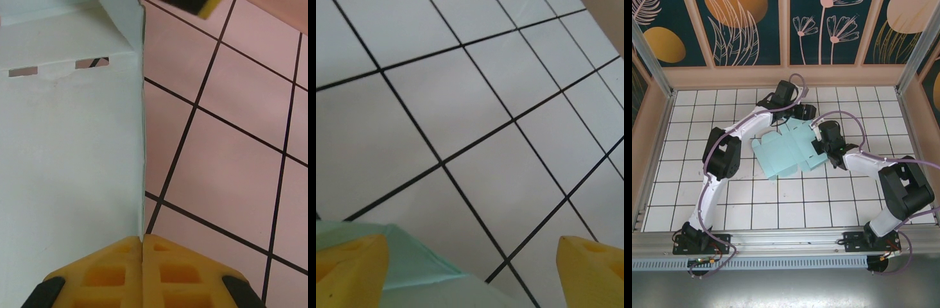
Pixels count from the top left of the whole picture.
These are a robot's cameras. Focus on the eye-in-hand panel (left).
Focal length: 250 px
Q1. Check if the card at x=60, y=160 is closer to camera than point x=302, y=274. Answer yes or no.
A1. yes

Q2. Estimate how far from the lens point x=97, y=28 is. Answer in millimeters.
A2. 154

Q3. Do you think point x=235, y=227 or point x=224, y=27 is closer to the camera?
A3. point x=235, y=227

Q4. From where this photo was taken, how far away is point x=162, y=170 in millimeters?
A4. 205

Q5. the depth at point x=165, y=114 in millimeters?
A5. 227

